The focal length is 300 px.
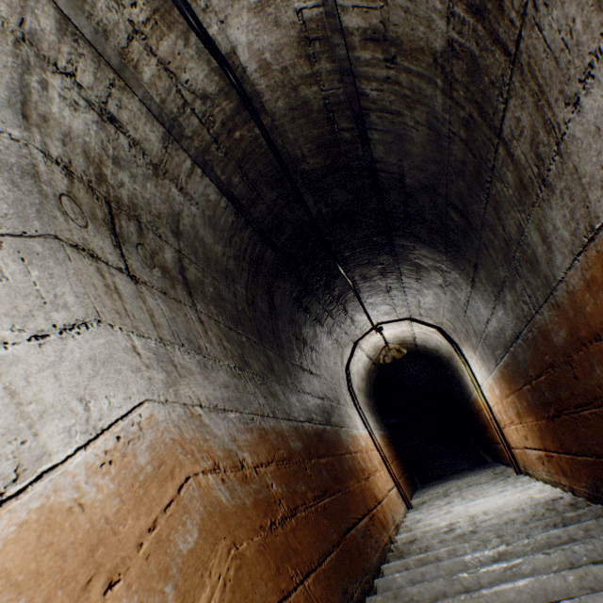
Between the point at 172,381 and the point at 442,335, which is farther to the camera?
the point at 442,335

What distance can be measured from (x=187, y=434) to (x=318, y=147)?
1.67 m

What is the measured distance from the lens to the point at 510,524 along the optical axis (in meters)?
2.50

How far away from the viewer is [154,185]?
4.77ft

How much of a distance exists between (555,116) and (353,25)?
0.86 meters

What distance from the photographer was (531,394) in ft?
7.97

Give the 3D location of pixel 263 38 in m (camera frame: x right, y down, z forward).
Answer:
(-0.17, -1.14, 1.30)

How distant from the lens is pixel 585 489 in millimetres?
2305

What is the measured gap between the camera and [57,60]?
1.06m

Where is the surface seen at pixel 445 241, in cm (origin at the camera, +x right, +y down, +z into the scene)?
(111, -46, 233)

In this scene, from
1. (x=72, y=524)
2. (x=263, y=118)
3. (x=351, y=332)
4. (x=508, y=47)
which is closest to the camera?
(x=72, y=524)

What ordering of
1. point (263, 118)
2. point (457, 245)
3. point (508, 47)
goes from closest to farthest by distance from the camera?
point (508, 47) < point (263, 118) < point (457, 245)

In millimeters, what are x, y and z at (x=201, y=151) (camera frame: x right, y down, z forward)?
(-517, -774, 1554)

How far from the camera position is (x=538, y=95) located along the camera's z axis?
1.02 m

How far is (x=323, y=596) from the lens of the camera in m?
1.58

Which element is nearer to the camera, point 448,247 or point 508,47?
point 508,47

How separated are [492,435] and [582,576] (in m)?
4.23

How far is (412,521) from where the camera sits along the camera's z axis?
3.75m

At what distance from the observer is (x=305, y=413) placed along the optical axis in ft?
8.34

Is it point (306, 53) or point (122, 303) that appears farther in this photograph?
point (306, 53)

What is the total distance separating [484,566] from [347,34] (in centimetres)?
297

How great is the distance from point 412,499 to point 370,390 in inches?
76.1

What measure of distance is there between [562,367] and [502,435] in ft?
10.3
